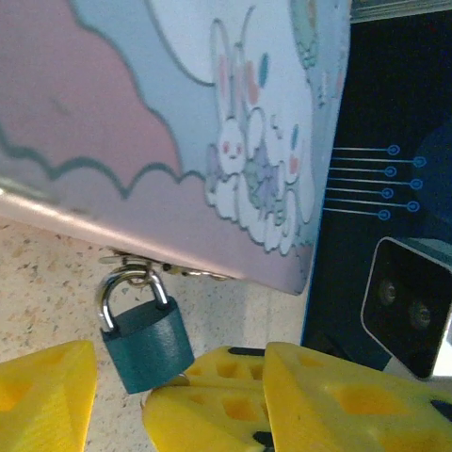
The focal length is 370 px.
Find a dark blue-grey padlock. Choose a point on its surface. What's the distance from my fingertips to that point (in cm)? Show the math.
Where the fingertips would meet: at (179, 360), depth ≈ 9.3 cm
Dark blue-grey padlock: at (146, 339), depth ≈ 10.7 cm
Ahead = object depth - fingertip depth = 10.7 - 9.3 = 1.4 cm
Right of the fingertips ≈ -0.9 cm
Down from the fingertips ≈ -0.1 cm
Total distance = √(ahead² + right² + down²) = √(1.4² + (-0.9)² + (-0.1)²) = 1.7 cm
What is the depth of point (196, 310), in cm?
24.2
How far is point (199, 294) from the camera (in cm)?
24.2
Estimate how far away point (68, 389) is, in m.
0.072
